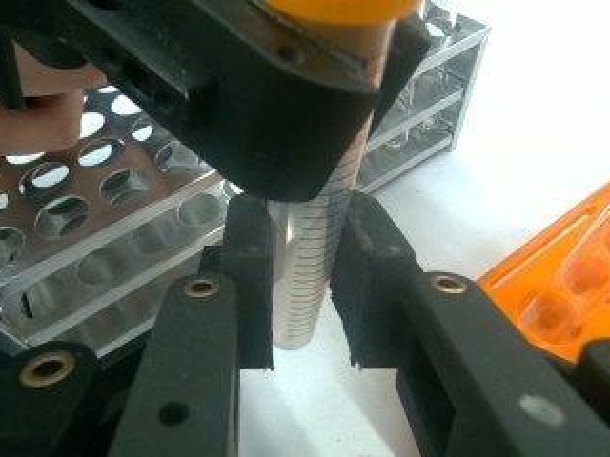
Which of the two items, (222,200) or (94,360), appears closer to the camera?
(94,360)

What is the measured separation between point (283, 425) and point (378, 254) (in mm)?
111

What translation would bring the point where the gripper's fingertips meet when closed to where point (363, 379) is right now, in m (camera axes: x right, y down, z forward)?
(0.024, 0.053, 0.058)

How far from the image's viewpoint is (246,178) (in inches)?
2.58

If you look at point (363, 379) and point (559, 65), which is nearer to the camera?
point (363, 379)

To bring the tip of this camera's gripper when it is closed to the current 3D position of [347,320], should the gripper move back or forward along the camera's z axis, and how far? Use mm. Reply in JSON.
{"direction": "back", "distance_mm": 21}

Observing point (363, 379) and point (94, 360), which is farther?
point (363, 379)

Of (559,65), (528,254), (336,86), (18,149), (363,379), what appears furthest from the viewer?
(559,65)

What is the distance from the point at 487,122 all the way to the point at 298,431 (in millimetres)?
215

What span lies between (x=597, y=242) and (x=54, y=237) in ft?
0.532

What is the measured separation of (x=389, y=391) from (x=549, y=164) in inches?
6.38

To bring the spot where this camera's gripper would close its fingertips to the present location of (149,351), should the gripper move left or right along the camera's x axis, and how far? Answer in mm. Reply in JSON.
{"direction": "left", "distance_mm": 21}

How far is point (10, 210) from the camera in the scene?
139mm

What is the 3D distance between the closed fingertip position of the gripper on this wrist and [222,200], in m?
0.079

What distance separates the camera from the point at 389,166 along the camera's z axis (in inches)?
9.01

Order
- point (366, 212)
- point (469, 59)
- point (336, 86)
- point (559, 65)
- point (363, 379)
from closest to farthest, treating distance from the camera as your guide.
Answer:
point (336, 86)
point (366, 212)
point (363, 379)
point (469, 59)
point (559, 65)

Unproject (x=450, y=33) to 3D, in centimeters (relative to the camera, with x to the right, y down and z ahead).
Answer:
(6.7, -9.1, 19.7)

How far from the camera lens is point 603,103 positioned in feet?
0.901

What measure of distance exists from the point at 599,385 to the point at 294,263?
0.183 feet

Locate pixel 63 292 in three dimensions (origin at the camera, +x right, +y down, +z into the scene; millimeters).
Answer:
(-94, 25, 153)

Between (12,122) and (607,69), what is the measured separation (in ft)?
1.155

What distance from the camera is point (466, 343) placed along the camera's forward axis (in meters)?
0.063

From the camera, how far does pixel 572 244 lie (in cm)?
14.9

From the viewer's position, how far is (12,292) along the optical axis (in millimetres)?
124

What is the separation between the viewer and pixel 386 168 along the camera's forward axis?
22.8 cm

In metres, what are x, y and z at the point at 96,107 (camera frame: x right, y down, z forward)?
(-0.093, -0.054, 0.176)

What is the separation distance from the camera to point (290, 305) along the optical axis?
102mm
